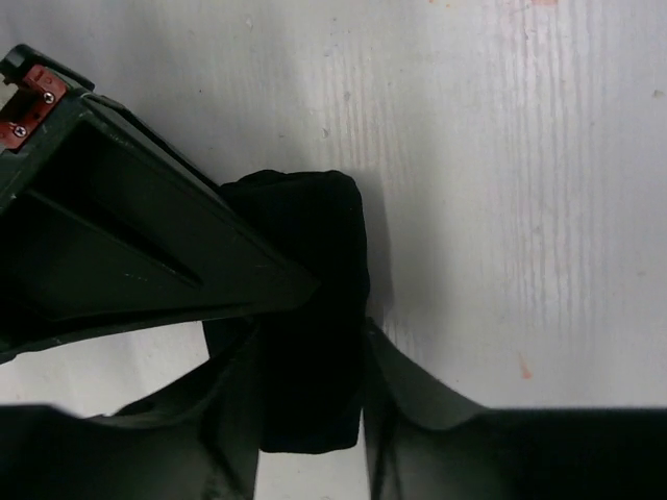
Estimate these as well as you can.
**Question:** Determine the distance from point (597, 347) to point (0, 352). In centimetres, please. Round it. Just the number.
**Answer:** 19

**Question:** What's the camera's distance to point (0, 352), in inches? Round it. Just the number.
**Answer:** 4

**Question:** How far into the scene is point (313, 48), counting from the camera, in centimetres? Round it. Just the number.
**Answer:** 15

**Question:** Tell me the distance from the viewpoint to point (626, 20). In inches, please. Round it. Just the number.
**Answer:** 5

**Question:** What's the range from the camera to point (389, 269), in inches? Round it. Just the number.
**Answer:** 6

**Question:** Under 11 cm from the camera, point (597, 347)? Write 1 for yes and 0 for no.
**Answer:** 0

